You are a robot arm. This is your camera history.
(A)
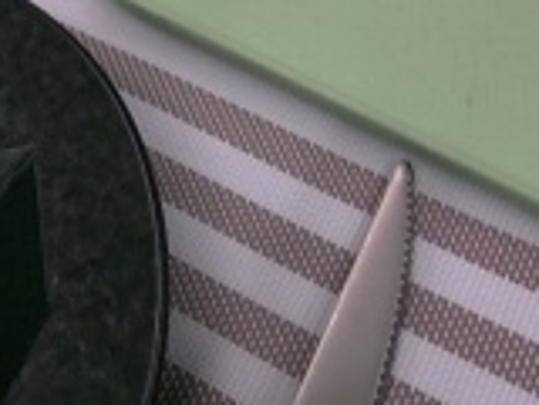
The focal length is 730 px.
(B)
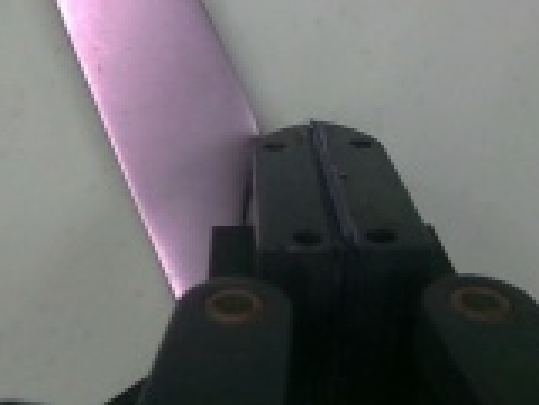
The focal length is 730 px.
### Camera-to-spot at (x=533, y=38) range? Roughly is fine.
12cm or so.

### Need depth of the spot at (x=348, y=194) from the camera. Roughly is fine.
Maybe 9cm.

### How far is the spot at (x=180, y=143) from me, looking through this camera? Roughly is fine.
Estimated at 10cm.

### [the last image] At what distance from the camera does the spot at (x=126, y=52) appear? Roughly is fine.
The depth is 10cm.

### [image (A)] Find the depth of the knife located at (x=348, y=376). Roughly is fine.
18cm.

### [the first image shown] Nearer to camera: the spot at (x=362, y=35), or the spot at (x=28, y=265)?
The spot at (x=28, y=265) is closer.

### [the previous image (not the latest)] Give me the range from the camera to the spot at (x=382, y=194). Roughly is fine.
Somewhere near 19cm.

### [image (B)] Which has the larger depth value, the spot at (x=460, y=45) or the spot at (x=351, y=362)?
Looks like the spot at (x=460, y=45).

